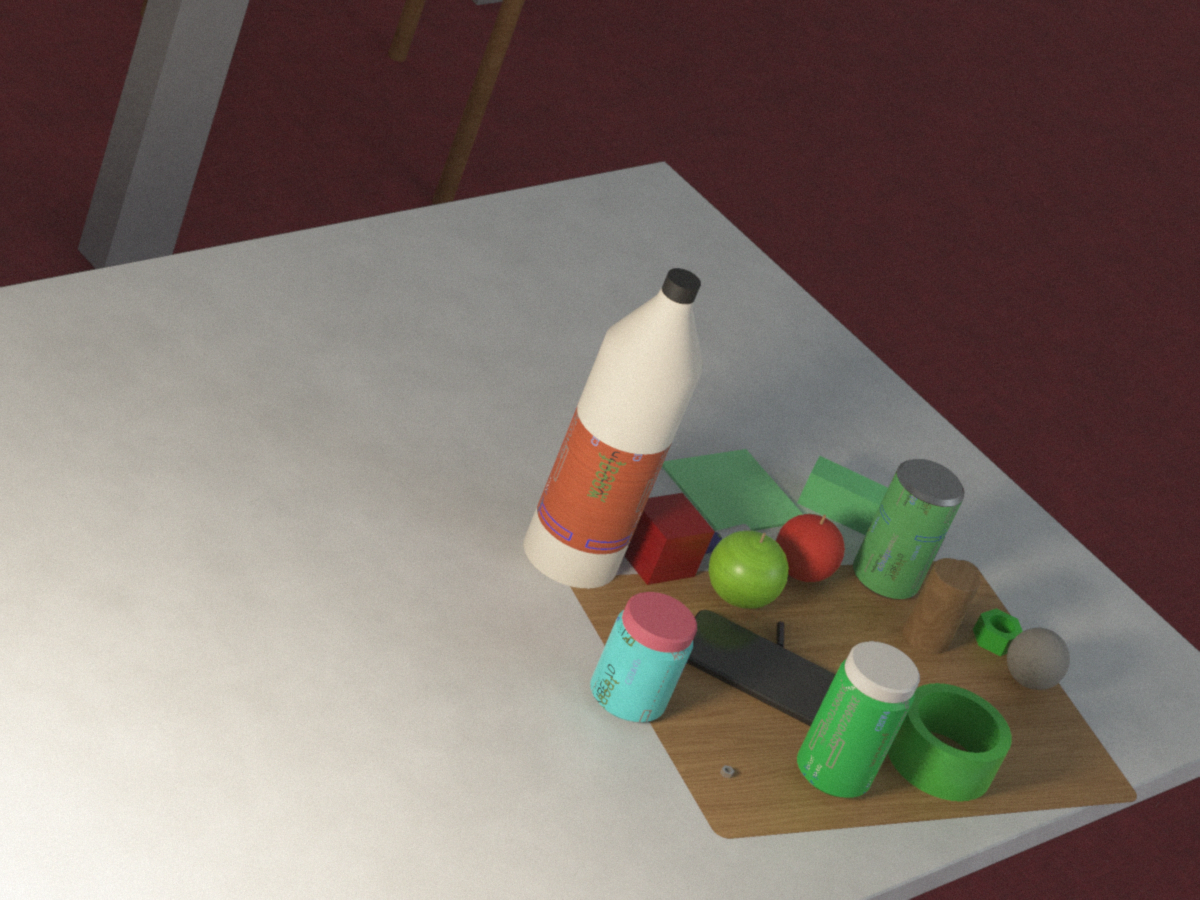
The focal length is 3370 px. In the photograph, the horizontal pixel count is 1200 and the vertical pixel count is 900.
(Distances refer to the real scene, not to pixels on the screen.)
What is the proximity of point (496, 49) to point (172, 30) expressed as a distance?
1.961 feet

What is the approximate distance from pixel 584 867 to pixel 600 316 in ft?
2.60

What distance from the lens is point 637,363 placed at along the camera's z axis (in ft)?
9.32

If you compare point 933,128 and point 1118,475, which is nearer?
point 1118,475

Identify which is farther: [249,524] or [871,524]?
[871,524]

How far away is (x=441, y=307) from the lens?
3254mm

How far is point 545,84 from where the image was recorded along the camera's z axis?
512.0 cm

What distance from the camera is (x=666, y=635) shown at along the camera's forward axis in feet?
9.19

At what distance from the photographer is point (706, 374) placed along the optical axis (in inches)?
130.36

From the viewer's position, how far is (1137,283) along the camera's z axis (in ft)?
17.14

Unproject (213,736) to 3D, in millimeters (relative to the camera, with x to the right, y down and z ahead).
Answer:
(-306, 227, 2673)

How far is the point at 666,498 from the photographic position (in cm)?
302.9

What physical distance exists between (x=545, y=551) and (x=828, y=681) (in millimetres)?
275

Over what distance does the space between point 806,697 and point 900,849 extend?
0.18 m

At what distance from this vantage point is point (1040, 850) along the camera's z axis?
405.1 centimetres

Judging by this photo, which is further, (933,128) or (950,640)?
(933,128)

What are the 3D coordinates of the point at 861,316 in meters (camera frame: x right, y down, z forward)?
(0.379, -0.193, 4.885)
